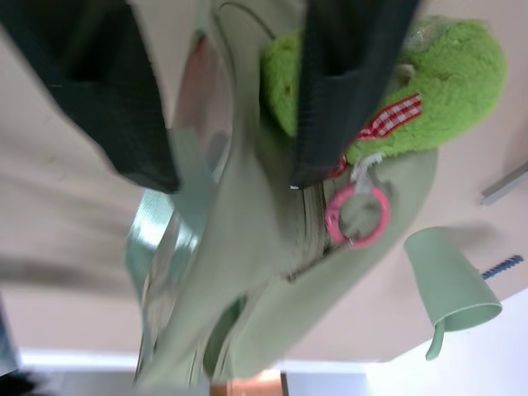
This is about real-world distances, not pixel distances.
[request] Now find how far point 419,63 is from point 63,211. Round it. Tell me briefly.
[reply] Straight-line distance, point 63,211 to point 419,63: 13 inches.
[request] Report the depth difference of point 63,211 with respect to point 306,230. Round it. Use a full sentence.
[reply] The depth offset of point 63,211 relative to point 306,230 is 8 inches.
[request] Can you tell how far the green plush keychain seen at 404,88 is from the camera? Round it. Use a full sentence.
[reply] From where the picture was taken, the green plush keychain seen at 404,88 is about 4 inches away.
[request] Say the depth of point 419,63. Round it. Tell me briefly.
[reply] From the lens, point 419,63 is about 4 inches away.
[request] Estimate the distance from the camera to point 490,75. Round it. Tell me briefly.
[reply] The distance between the lens and point 490,75 is 3 inches.
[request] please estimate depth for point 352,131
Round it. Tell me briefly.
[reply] Along the camera's viewing axis, point 352,131 is 3 inches out.
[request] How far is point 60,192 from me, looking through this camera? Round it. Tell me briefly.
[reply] Point 60,192 sits 11 inches from the camera.
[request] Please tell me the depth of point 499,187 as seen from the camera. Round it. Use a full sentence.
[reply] Relative to the camera, point 499,187 sits at a depth of 14 inches.
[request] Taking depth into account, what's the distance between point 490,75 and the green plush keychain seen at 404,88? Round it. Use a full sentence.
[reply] distance from point 490,75 to the green plush keychain seen at 404,88 is roughly 1 inch
